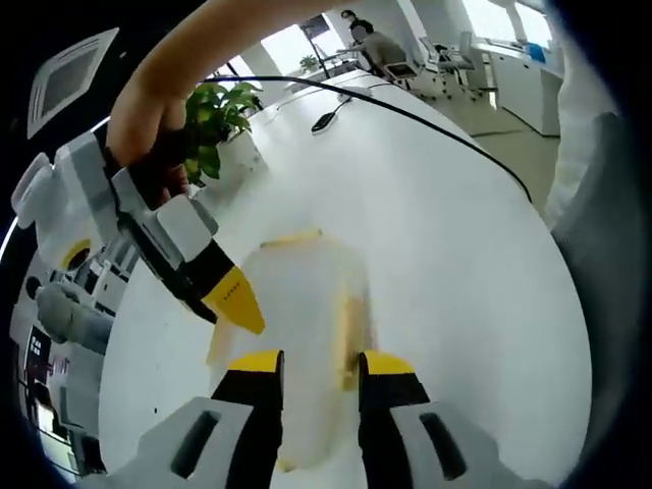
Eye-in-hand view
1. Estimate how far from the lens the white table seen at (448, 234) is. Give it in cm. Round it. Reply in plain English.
Measured from the camera, the white table seen at (448, 234) is 20 centimetres away.
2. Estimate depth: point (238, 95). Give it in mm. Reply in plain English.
Point (238, 95) is at a depth of 411 millimetres.
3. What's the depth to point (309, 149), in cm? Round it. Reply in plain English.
Point (309, 149) sits 47 centimetres from the camera.
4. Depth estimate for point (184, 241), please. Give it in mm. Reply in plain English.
Point (184, 241) lies at roughly 97 millimetres from the camera.
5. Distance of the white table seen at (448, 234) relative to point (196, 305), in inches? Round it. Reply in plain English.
The distance separating point (196, 305) and the white table seen at (448, 234) is roughly 10 inches.
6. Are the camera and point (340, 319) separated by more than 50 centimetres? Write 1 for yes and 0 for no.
0
